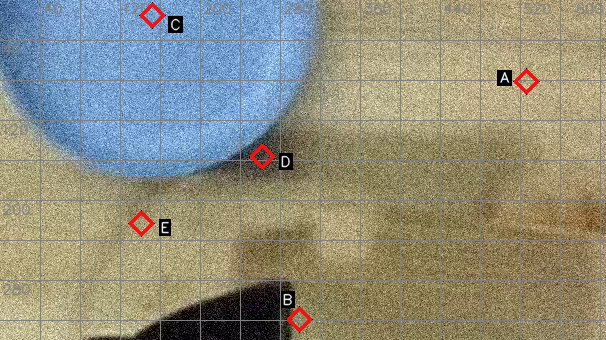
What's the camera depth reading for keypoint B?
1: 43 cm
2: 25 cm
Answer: 1
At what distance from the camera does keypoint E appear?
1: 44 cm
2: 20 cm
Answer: 1
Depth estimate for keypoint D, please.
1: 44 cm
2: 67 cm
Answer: 1
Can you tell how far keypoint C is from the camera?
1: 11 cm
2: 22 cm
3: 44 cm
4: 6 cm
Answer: 3
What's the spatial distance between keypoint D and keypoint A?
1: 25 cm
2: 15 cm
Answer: 2
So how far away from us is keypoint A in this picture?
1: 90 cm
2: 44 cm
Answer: 2
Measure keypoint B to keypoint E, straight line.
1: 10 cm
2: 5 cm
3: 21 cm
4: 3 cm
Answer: 1
